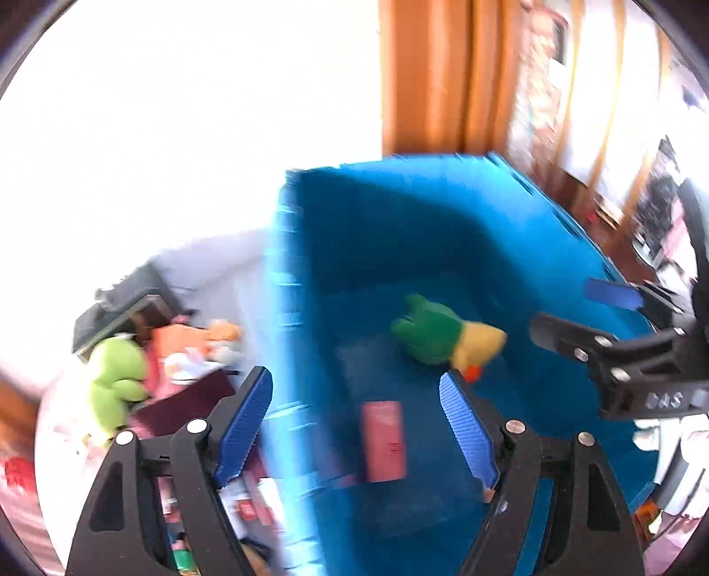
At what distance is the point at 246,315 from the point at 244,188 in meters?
0.290

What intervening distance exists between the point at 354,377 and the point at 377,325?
0.115 meters

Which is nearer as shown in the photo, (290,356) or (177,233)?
(290,356)

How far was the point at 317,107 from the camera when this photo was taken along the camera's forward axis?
50.0 centimetres

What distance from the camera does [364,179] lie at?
1.354 feet

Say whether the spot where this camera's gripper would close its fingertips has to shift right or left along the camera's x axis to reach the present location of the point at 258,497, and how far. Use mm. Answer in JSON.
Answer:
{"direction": "left", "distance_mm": 140}

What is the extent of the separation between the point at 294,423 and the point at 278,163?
0.580 metres

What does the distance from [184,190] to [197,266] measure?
20.8 cm

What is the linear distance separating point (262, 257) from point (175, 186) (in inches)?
11.81

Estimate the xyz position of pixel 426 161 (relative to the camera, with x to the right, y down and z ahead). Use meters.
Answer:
(0.126, -0.235, 0.410)

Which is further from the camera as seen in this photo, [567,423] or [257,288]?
[257,288]

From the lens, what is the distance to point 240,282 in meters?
0.625

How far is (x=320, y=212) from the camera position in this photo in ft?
1.430

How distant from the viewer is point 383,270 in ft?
1.825

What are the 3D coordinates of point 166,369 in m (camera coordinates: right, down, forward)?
(-0.331, 0.125, 0.388)

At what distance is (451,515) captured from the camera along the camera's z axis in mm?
294

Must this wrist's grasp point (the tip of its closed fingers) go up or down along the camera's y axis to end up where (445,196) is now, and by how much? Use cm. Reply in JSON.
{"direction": "up", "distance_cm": 22.5}

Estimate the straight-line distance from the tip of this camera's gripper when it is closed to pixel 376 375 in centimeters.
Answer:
33.9

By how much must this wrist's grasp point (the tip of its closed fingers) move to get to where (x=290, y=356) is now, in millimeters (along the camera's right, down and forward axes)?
(-39, 2, 36)

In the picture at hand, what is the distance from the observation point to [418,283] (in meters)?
0.584

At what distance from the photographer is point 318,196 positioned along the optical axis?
41.7 centimetres

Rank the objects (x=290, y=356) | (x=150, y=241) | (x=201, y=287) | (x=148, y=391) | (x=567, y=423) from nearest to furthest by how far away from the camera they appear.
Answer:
(x=290, y=356) → (x=567, y=423) → (x=148, y=391) → (x=150, y=241) → (x=201, y=287)

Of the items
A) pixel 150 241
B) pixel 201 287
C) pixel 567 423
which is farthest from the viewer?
pixel 201 287

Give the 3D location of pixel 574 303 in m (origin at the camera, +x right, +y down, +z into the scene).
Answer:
(0.317, 0.007, 0.293)

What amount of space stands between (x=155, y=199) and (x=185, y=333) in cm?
30.0

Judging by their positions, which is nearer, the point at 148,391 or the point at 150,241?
the point at 148,391

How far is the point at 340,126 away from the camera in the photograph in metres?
0.561
